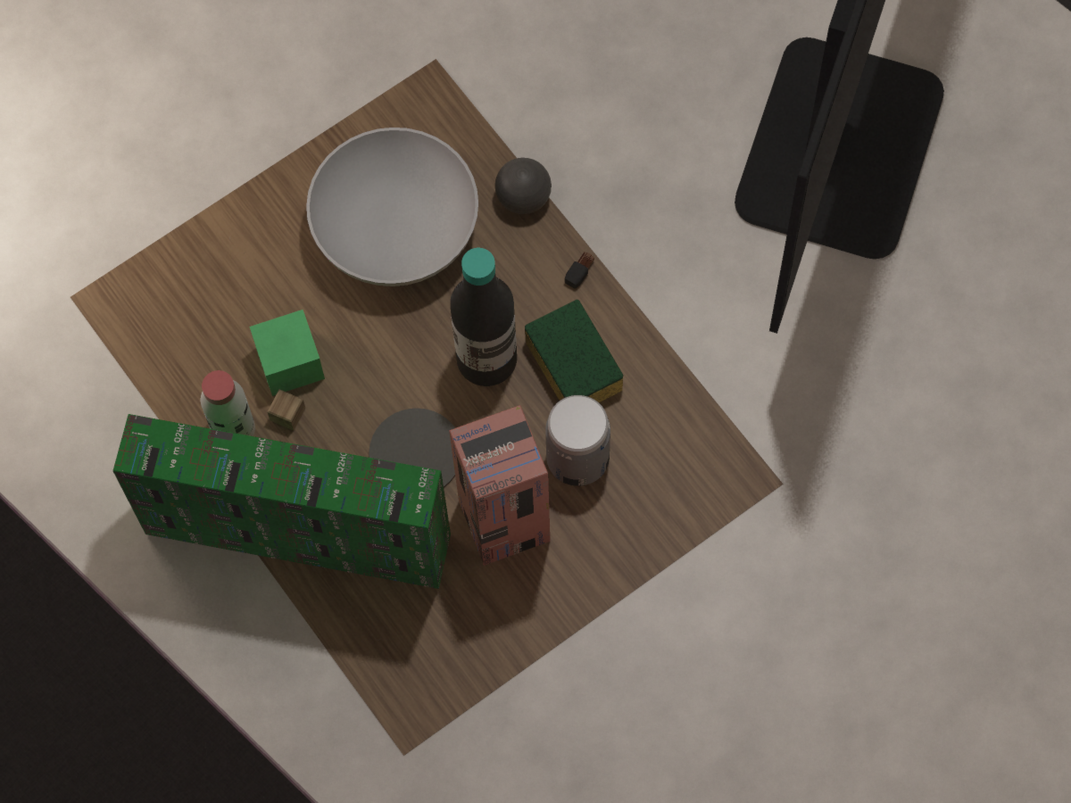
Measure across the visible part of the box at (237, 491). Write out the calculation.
Real size ≈ 31.9 cm
Edges: (114, 469), (450, 531)
Size in the image = √((450 − 114)² + (531 − 469)²) = 342 px
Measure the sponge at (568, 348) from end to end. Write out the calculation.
Real size ≈ 10.0 cm
Edges: (548, 313), (599, 401)
Size in the image = √((599 − 548)² + (401 − 313)²) = 102 px
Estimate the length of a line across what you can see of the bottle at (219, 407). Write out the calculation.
Real size ≈ 4.0 cm
Edges: (205, 413), (245, 399)
Size in the image = √((245 − 205)² + (413 − 399)²) = 42 px
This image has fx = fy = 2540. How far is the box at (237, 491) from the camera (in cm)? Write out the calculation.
Depth = focal length × real size / size in the image = 2540 × 31.9 / 342 = 236.9 cm
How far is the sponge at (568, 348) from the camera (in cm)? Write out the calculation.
Depth = focal length × real size / size in the image = 2540 × 10.0 / 102 = 249.0 cm
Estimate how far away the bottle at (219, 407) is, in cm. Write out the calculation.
Depth = focal length × real size / size in the image = 2540 × 4.0 / 42 = 241.9 cm
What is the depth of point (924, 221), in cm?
255.8
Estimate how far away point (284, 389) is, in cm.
249.5
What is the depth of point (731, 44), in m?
2.63
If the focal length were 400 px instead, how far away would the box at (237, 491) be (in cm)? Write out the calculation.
Depth = focal length × real size / size in the image = 400 × 31.9 / 342 = 37.3 cm
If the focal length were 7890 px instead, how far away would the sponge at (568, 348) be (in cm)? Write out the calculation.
Depth = focal length × real size / size in the image = 7890 × 10.0 / 102 = 773.5 cm
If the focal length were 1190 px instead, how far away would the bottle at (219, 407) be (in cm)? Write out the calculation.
Depth = focal length × real size / size in the image = 1190 × 4.0 / 42 = 113.3 cm
